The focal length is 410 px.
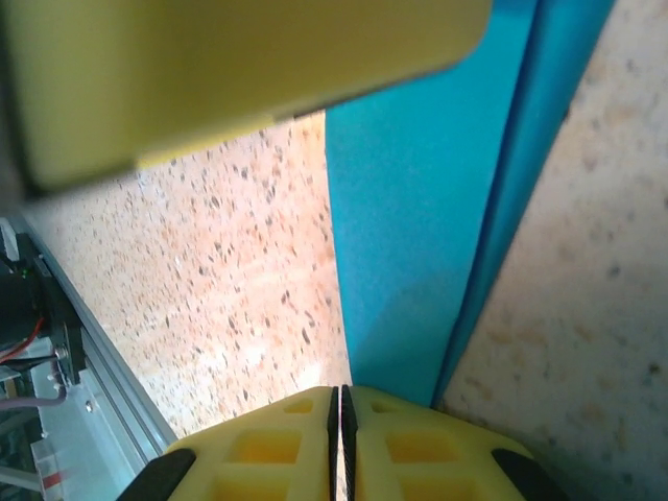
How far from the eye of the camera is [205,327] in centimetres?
15.1

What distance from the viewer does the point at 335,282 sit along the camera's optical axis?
94 mm

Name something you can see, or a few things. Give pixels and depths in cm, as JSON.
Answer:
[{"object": "paper", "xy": [418, 231], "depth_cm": 7.2}]

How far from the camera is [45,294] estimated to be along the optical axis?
36.5 cm

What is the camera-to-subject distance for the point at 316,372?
0.106 metres

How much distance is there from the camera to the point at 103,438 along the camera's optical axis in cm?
32.8

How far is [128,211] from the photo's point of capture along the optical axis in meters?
0.188

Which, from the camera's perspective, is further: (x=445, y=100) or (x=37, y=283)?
(x=37, y=283)

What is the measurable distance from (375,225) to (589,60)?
0.042 m

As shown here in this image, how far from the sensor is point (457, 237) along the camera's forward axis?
67mm

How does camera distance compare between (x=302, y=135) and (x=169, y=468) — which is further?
(x=302, y=135)

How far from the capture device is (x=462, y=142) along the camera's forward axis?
63 mm

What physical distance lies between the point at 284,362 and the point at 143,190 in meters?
0.103

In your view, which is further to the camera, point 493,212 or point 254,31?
point 493,212

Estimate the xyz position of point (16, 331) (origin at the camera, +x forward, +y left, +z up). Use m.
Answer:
(0.349, 0.276, -0.066)

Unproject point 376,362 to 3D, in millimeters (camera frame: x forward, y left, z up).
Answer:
(86, -9, -23)

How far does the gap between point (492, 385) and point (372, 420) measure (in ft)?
0.071
